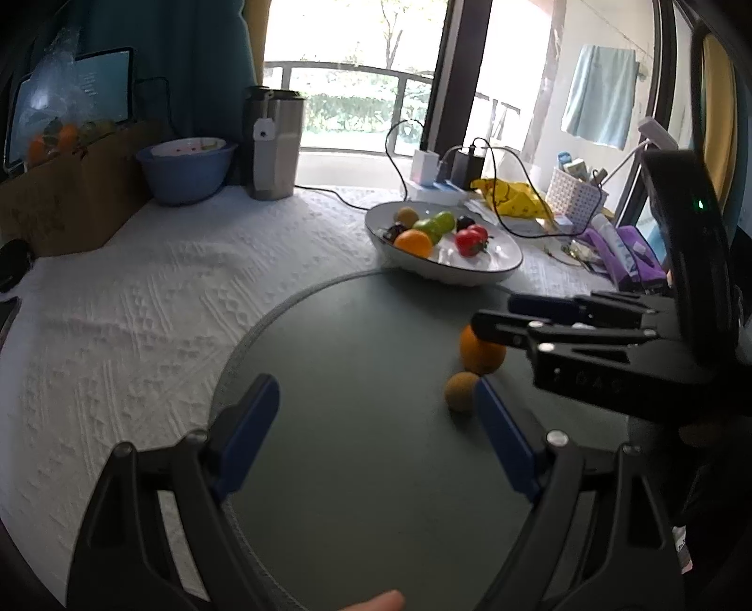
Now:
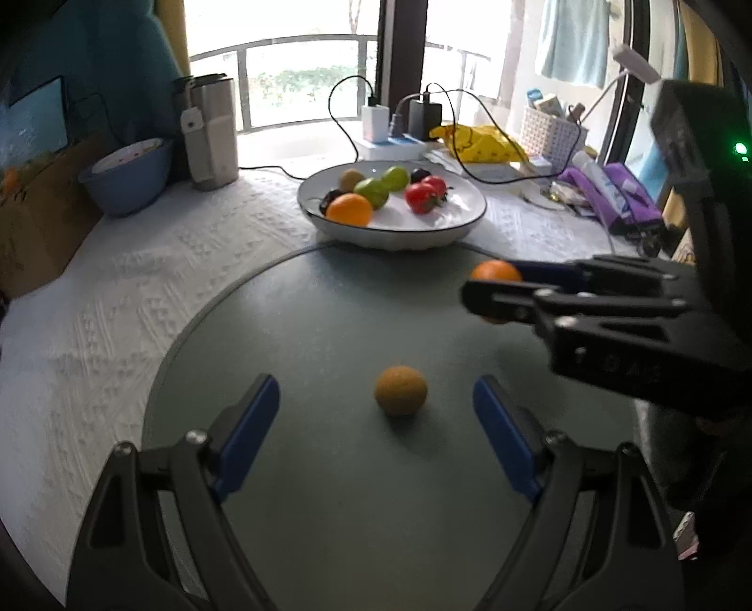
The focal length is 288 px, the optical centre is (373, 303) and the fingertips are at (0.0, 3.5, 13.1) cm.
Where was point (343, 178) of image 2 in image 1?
[399, 214]
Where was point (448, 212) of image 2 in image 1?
[490, 258]
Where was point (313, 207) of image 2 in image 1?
[381, 236]
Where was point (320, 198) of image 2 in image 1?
[384, 229]
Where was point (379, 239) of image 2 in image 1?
[439, 272]
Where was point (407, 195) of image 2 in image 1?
[456, 238]
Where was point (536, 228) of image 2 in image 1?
[557, 280]
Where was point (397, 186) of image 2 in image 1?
[446, 229]
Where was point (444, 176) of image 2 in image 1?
[484, 225]
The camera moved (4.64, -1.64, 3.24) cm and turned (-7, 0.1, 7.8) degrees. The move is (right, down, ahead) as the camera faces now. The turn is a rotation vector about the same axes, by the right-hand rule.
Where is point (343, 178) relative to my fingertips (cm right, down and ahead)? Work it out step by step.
Match in image 1: (399, 214)
Lens distortion: too large to triangulate
Depth by eye ~ 29.1 cm
Right of the camera ~ -3.3 cm
Down from the camera ~ -13.5 cm
Offset = (right, down, depth) - fingertips = (-3.3, -13.5, 29.1) - (0.0, 3.5, 13.1) = (-3.3, -17.0, 16.0) cm
Between the fingers? no
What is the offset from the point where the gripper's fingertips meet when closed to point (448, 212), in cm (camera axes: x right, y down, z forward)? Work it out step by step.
Match in image 1: (490, 258)
Lens distortion: too large to triangulate
Depth by eye ~ 27.0 cm
Right of the camera ~ 7.4 cm
Down from the camera ~ -9.0 cm
Offset = (right, down, depth) - fingertips = (7.4, -9.0, 27.0) - (0.0, 3.5, 13.1) = (7.4, -12.5, 13.9) cm
Between the fingers? no
